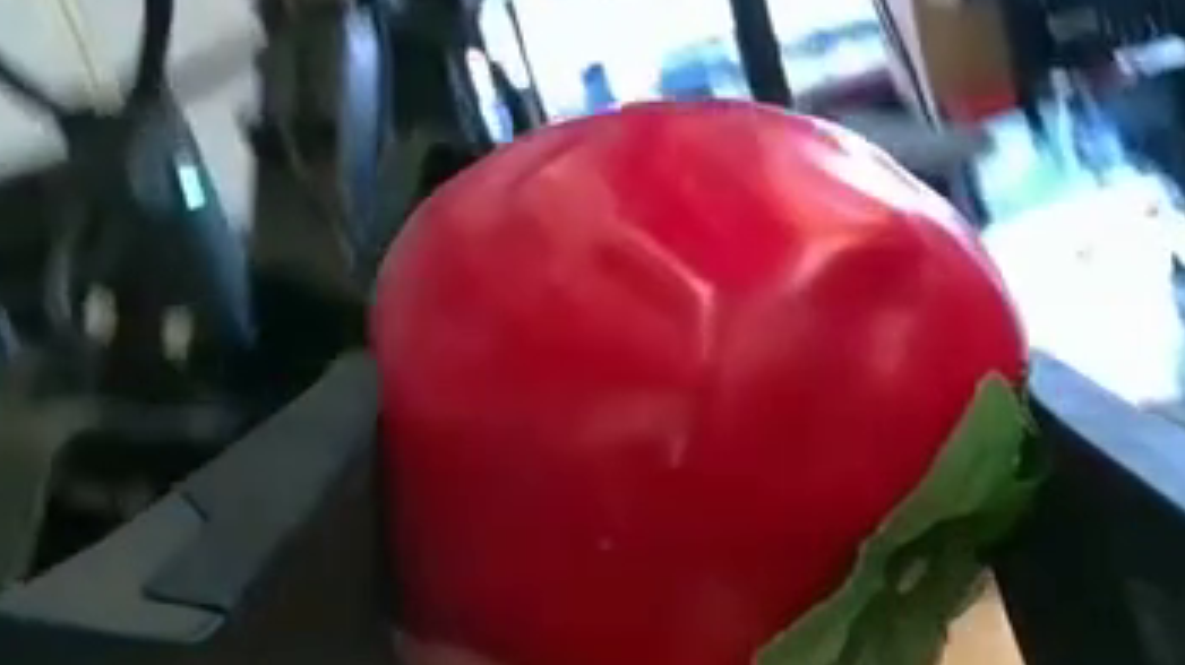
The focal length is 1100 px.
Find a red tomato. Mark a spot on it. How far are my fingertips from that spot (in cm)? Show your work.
Where the fingertips would meet: at (721, 402), depth: about 10.9 cm
Red tomato: at (697, 324), depth: about 8.6 cm
Ahead = object depth - fingertip depth = 8.6 - 10.9 = -2.3 cm
Right of the fingertips: about -0.4 cm
Down from the fingertips: about -1.0 cm
Total distance = sqrt(ahead^2 + right^2 + down^2) = sqrt((-2.3)^2 + (-0.4)^2 + (-1.0)^2) = 2.5 cm
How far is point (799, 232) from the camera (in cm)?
9.1
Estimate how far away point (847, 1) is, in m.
3.755
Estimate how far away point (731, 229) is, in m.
0.091
